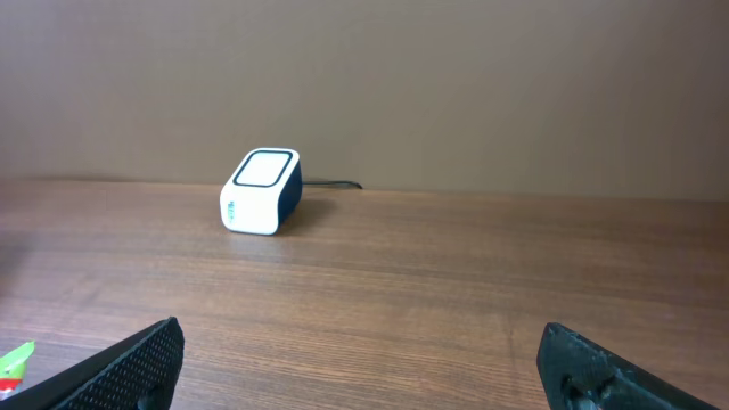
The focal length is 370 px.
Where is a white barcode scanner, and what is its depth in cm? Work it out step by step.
Pixel: (262, 189)
Endpoints: (221, 191), (301, 191)
Size in pixels = 301 − 221 = 80 px
Real size ≈ 11.2 cm
Distance = focal length × real size ÷ size in pixels = 370 × 11.2 ÷ 80 = 51.8 cm
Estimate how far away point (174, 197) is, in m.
0.646
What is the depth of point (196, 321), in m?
0.365
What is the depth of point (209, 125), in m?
0.643
